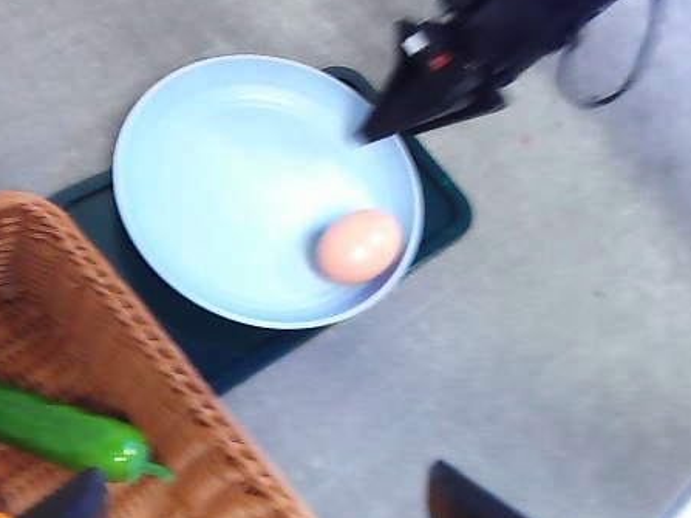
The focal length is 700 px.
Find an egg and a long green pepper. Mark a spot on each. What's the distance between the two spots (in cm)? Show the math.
Egg: at (357, 245), depth ≈ 44.5 cm
Long green pepper: at (8, 415), depth ≈ 35.9 cm
Offset in the image plane ≈ 21.1 cm
Depth offset = 44.5 - 35.9 = 8.6 cm
Distance = sqrt(offset in the image plane^2 + depth offset^2) = sqrt(21.1^2 + 8.6^2) = 22.8 cm
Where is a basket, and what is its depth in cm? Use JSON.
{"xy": [226, 483], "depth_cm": 35.5}
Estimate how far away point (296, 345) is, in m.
0.443
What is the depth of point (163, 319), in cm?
43.1
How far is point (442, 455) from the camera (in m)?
0.436
